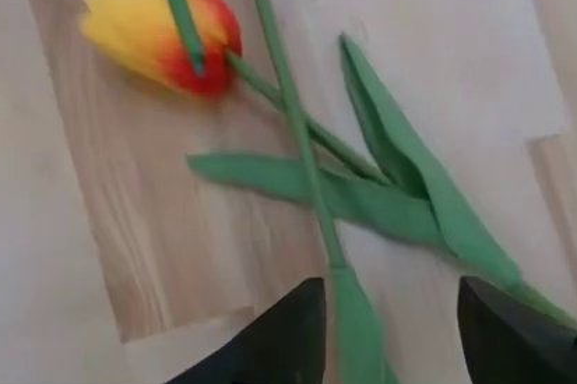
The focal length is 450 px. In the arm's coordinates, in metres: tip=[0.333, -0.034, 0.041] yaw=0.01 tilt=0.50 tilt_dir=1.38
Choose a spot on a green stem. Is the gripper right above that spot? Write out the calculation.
Green stem: pixel (356, 334)
Going straight down, the gripper lands at: (367, 292)
Error right in the image: about -0.003 m
Error up in the image: about -0.014 m
Image right, in the arm's axes = (cos(yaw), sin(yaw)) = (cos(0.01), sin(0.01)) = (1.000, 0.010)
Image up, in the arm's axes = (-sin(yaw), cos(yaw)) = (-0.010, 1.000)
Move = error right * image right + error up * image up = -0.003 * (1.000, 0.010) + (-0.014) * (-0.010, 1.000) = (-0.003, -0.014) m
Target = tip + move = (0.333, -0.034) + (-0.003, -0.014) = (0.330, -0.048) m
Length of the move = sqrt((-0.003)^2 + (-0.014)^2) = 0.014 m
Lined up (within 0.02 m)? 0.014 < 0.02, so yes
